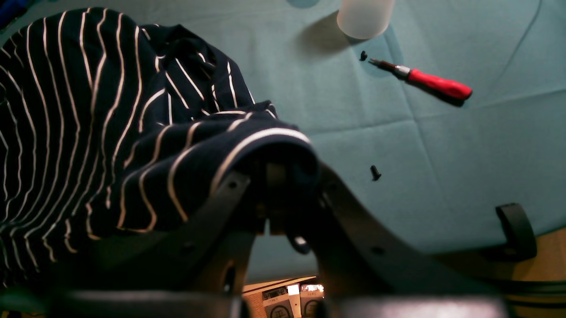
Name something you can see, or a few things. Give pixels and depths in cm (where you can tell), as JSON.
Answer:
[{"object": "red-handled screwdriver", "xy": [437, 84], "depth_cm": 33.7}, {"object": "t-shirt", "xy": [110, 133]}, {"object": "translucent cup", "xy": [364, 17], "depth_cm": 36.3}]

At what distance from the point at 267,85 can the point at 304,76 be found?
0.191 feet

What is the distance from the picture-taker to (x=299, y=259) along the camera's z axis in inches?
11.01

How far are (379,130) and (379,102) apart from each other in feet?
0.149

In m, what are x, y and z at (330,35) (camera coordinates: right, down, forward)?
(0.075, -0.201, 0.393)

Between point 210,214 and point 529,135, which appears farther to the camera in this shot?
point 529,135

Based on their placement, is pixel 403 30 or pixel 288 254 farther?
pixel 403 30

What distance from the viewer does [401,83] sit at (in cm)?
35.4

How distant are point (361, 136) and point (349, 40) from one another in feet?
0.557

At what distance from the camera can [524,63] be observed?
0.352 m

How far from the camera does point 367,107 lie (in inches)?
13.55

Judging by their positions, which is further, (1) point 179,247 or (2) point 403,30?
(2) point 403,30

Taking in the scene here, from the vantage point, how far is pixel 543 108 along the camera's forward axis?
328mm

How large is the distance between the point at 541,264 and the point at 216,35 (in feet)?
1.747

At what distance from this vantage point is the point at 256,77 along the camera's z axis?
36.9 cm

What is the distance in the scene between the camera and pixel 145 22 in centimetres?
41.8

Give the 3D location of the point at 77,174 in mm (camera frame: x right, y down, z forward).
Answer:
(-239, 17, 277)

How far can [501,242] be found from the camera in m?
0.275
